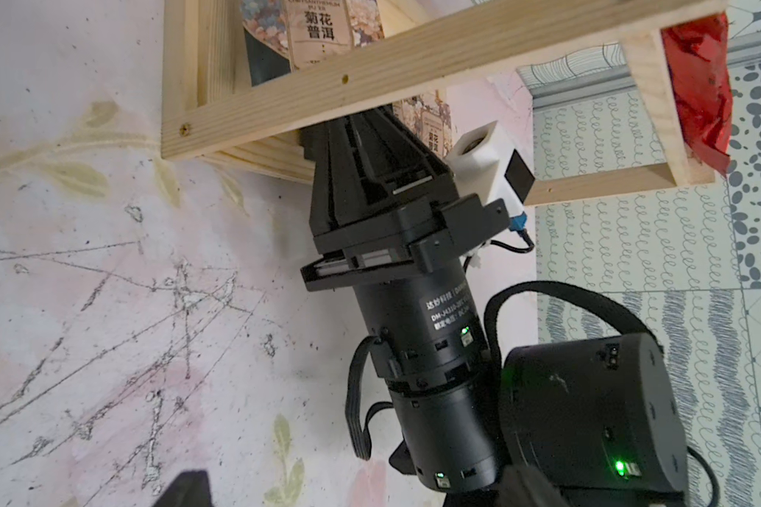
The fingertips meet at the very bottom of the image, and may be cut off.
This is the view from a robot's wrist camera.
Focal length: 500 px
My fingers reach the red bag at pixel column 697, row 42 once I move 15.8 cm to the right, 5.2 cm up and 17.6 cm forward.
